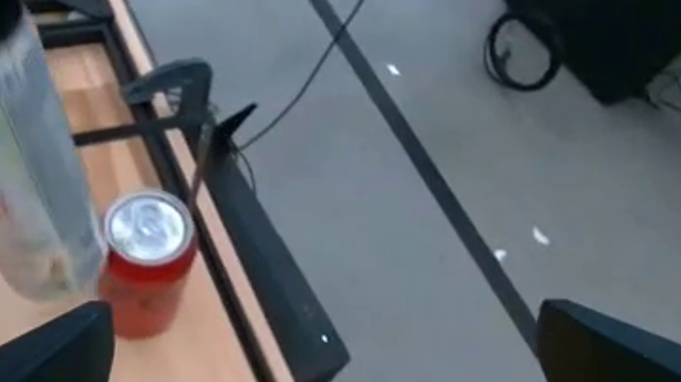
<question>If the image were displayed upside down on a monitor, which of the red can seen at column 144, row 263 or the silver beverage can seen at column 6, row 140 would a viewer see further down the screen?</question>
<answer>the silver beverage can</answer>
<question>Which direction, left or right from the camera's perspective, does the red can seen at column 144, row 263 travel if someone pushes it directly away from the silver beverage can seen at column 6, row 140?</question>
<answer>right</answer>
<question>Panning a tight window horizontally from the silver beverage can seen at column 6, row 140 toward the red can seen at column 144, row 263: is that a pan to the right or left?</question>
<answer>right</answer>
